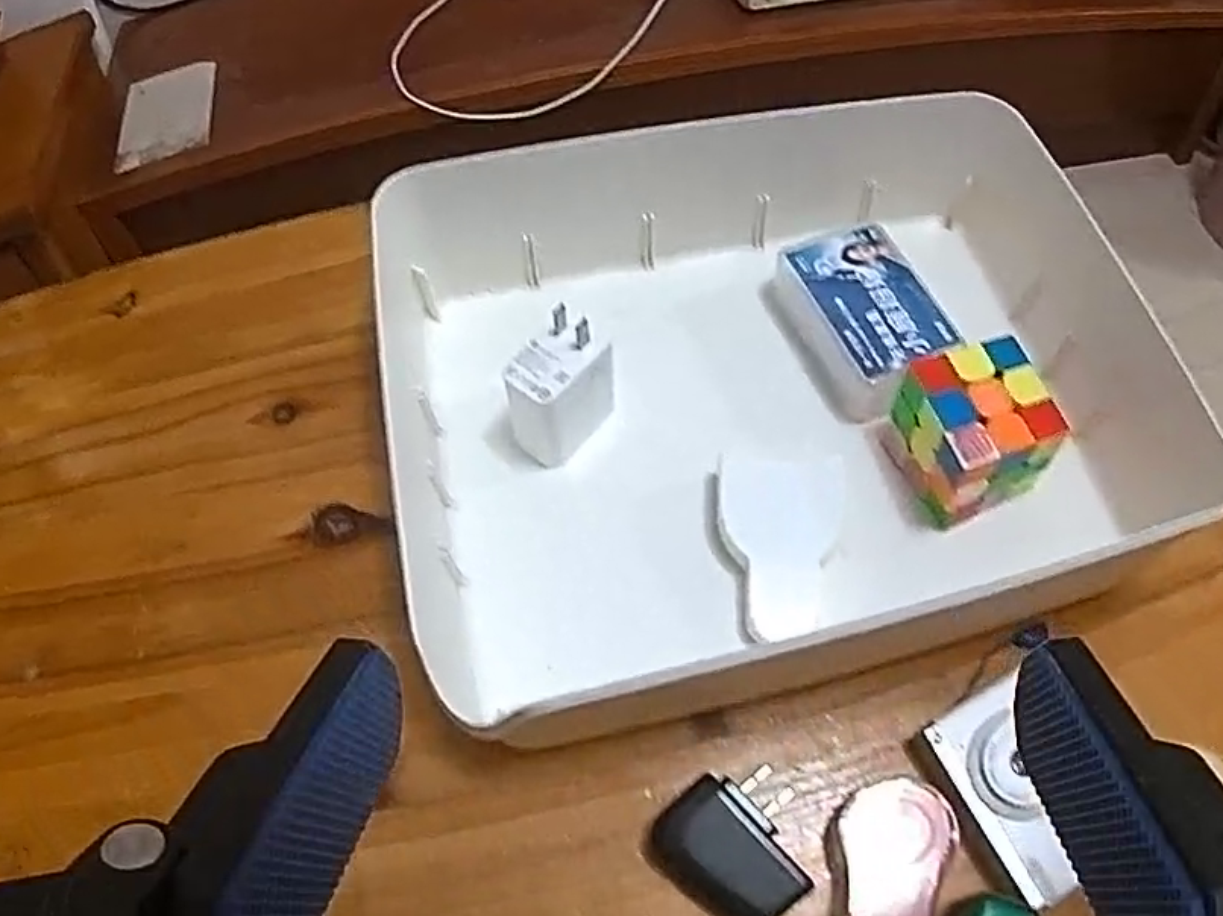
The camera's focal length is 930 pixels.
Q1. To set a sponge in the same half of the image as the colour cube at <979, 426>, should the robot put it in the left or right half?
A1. right

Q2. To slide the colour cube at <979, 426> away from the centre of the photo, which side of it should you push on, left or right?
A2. left

